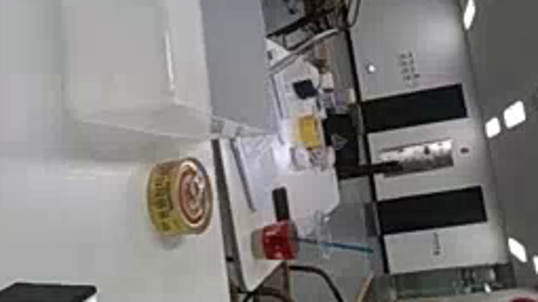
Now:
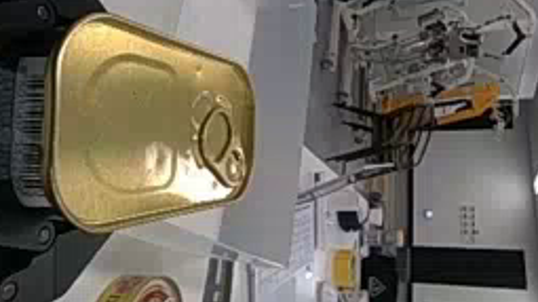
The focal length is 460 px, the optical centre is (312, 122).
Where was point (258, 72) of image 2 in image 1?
out of view
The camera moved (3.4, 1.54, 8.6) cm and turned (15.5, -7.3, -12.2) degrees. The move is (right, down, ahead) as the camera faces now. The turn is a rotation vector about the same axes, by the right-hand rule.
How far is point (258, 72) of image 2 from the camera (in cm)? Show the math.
In image 1: out of view, so can't triangulate
Depth ≈ 55.8 cm
